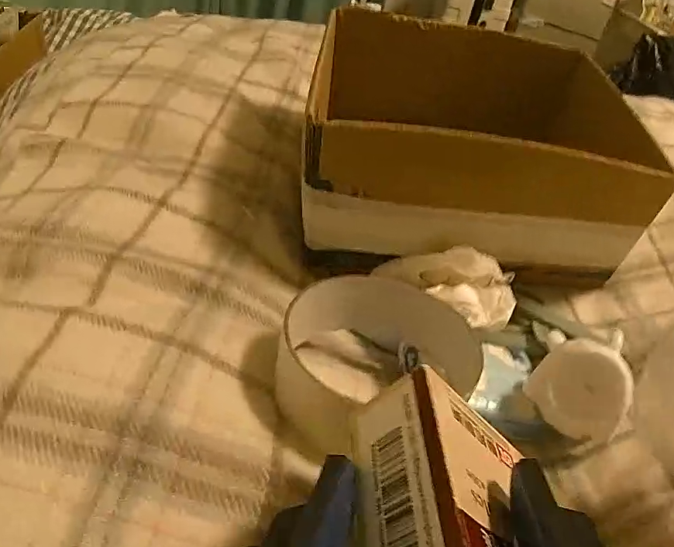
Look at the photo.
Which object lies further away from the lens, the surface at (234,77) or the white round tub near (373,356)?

The surface at (234,77).

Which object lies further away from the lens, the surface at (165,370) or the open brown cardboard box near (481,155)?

The open brown cardboard box near (481,155).

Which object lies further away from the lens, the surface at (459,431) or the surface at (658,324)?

The surface at (658,324).

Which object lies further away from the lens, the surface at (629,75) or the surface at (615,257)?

The surface at (629,75).

